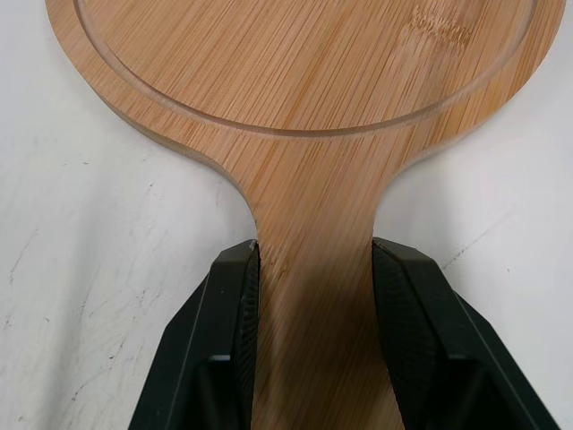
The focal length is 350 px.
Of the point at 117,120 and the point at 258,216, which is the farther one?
the point at 117,120

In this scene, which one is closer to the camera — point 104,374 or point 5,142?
point 104,374

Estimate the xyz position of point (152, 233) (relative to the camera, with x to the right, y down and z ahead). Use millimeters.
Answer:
(-42, 5, 109)

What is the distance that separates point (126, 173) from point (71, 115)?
0.112ft

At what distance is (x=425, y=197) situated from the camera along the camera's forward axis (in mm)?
114

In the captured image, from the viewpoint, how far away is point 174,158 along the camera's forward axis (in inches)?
4.60

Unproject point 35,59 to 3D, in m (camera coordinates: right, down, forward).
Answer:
(-0.099, -0.061, 0.135)

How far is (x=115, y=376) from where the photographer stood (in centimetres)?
9.6

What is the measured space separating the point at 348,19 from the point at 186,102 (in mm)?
62

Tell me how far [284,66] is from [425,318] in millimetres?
89

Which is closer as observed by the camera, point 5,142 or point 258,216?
point 258,216

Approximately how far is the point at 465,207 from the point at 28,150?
0.491 ft

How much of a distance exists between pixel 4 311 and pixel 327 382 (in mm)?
95

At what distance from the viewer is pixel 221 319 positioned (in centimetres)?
6.4

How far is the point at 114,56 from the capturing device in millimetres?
115

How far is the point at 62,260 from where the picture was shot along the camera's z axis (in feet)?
0.347

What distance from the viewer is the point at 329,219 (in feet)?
0.313

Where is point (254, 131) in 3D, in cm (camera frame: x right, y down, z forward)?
(-1.0, -2.6, 10.7)

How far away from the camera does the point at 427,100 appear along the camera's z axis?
0.110 m

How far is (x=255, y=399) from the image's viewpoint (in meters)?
0.084

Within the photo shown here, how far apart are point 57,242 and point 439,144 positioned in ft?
0.400
